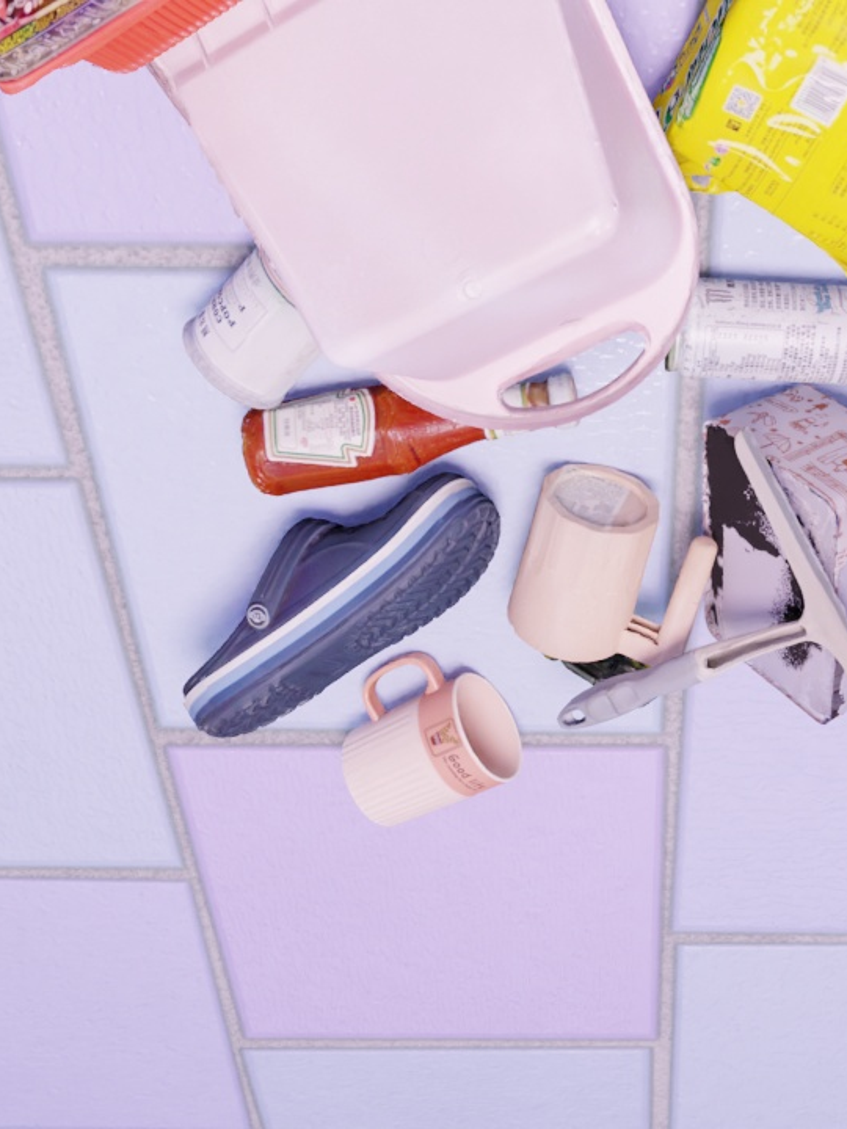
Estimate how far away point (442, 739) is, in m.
1.008
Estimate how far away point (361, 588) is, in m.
0.908
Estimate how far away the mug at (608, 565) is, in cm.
93.7
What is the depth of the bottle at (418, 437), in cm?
89.2
